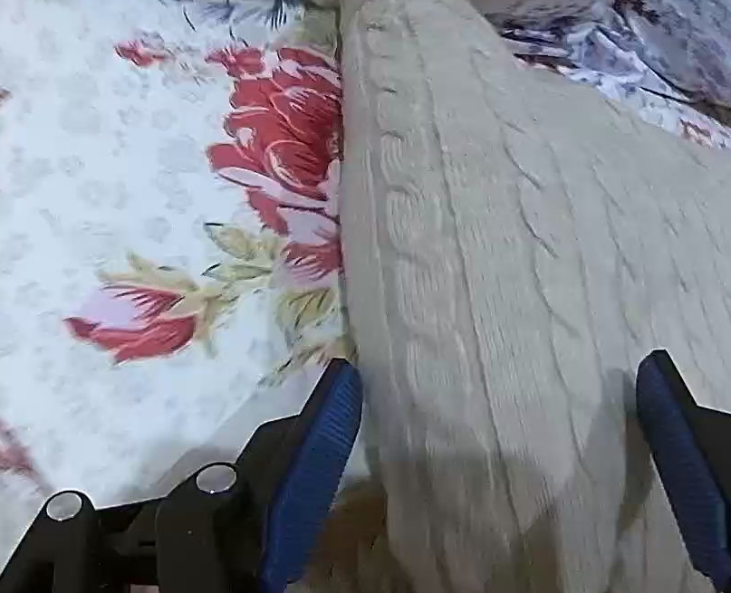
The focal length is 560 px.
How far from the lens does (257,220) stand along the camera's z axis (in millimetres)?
167

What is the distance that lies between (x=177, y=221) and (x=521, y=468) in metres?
0.11

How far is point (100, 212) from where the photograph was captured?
0.15 metres

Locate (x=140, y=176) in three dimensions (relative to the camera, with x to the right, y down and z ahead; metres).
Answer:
(-0.070, -0.033, 0.159)

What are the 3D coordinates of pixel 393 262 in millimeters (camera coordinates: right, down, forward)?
(6, -8, 128)

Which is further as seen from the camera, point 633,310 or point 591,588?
point 633,310

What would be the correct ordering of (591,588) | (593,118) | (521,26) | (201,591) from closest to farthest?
(201,591) < (591,588) < (593,118) < (521,26)

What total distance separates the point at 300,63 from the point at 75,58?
8.6 cm

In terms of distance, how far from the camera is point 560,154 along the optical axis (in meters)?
0.16

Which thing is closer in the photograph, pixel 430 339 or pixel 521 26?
pixel 430 339

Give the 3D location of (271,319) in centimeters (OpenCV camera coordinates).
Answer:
(-2.7, 0.7, 15.6)

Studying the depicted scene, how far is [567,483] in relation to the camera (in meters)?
0.11

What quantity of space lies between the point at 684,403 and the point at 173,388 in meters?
0.12

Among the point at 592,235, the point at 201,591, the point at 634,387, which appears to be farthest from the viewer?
the point at 592,235

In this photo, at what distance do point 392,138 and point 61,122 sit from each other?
4.27 inches

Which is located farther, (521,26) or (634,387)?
(521,26)

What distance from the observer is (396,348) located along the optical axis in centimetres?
12.0

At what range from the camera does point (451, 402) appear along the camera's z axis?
0.11m

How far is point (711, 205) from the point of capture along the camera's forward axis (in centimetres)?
19.0

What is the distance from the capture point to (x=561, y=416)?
4.41 inches

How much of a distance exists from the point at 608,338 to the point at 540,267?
2.4 centimetres

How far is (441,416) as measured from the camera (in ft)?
0.36
